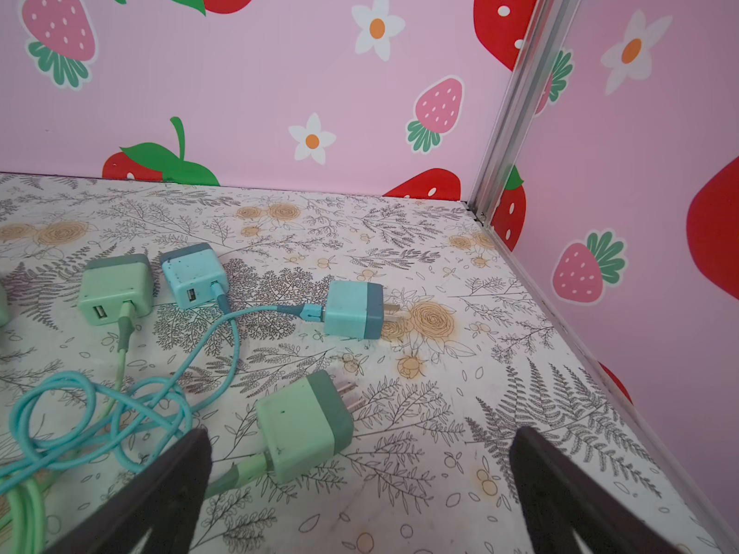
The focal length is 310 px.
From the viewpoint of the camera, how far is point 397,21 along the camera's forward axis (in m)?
0.364

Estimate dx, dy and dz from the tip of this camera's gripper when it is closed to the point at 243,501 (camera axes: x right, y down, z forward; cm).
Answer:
(-6.3, 6.2, 6.9)

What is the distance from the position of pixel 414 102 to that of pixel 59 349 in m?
0.439

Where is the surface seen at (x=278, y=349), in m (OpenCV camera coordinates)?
(-0.070, 0.051, 0.235)

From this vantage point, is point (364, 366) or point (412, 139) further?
point (412, 139)

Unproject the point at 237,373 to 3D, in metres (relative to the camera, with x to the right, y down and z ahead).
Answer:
(-0.092, 0.063, 0.215)

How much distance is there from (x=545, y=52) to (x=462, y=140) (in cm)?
13.0

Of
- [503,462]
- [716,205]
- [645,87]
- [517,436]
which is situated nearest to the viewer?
[517,436]

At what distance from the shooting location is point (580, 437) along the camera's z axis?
220 millimetres

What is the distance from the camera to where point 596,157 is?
1.072 ft

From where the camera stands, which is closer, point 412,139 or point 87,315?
point 87,315

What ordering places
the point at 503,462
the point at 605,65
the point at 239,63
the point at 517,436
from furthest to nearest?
the point at 239,63, the point at 605,65, the point at 503,462, the point at 517,436

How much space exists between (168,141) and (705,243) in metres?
0.561

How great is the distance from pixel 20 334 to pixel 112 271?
68 millimetres

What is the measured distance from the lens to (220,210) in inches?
14.32

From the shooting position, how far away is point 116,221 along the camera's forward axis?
0.320 metres

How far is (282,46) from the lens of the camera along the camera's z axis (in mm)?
361

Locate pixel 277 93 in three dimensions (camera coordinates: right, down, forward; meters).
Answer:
(-0.118, -0.220, 0.389)

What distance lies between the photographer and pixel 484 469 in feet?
0.640

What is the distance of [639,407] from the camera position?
0.284m

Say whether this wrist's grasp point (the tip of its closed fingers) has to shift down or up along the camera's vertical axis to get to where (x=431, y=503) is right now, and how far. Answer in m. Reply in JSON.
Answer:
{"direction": "down", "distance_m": 0.070}

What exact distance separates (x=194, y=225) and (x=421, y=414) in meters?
0.292

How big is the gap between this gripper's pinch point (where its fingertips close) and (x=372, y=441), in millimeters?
112

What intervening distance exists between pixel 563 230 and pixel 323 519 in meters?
0.367

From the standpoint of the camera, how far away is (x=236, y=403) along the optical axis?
7.88 inches

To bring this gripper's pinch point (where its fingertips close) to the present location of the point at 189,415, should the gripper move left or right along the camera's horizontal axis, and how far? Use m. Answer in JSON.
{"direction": "left", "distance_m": 0.097}

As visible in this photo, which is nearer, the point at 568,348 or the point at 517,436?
the point at 517,436
